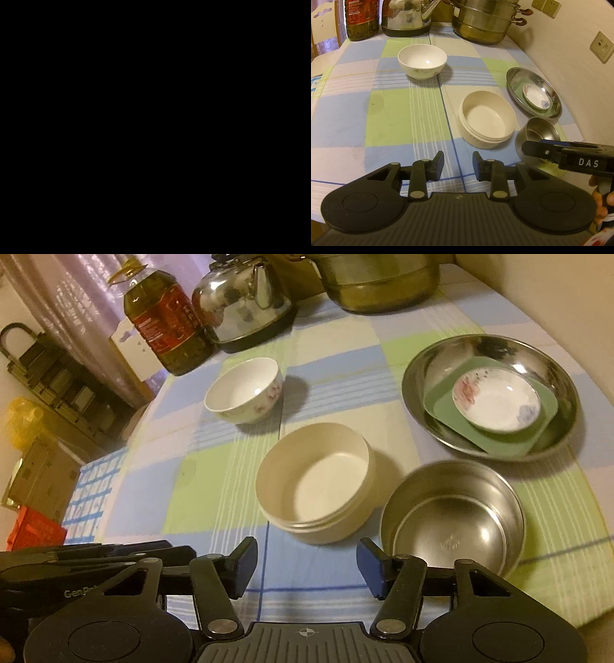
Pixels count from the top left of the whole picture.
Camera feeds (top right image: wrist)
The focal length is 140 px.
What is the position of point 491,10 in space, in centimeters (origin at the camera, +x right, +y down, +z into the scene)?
(12.2, -40.5, 39.3)

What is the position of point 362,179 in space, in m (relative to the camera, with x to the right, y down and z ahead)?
(-0.056, 0.034, 0.062)

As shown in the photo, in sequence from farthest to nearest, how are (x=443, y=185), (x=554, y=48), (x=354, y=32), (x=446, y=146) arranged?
1. (x=554, y=48)
2. (x=354, y=32)
3. (x=446, y=146)
4. (x=443, y=185)

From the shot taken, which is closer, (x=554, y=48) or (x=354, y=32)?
(x=354, y=32)

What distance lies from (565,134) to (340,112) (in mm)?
629

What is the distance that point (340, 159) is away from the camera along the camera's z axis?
0.644ft

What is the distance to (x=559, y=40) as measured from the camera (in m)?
0.398

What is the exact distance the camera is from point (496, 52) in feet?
1.707

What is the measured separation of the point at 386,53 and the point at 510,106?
0.413m

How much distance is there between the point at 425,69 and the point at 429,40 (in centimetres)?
27.7

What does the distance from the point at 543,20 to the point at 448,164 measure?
2.315 ft

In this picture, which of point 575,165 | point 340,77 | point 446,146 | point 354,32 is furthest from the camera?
point 354,32

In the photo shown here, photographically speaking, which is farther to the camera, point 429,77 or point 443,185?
point 429,77

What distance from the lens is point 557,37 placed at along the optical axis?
1.339 ft

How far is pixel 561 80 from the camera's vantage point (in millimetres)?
446

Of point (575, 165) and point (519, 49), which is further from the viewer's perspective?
point (519, 49)

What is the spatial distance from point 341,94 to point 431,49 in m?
0.275

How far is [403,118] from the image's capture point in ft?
0.923

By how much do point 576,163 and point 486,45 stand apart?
22.42 inches

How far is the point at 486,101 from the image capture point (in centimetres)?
32.1

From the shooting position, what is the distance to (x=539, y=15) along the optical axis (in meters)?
0.445

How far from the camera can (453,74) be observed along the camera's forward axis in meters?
0.385

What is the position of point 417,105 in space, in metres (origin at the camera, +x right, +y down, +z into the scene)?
(-0.091, -0.032, 0.305)
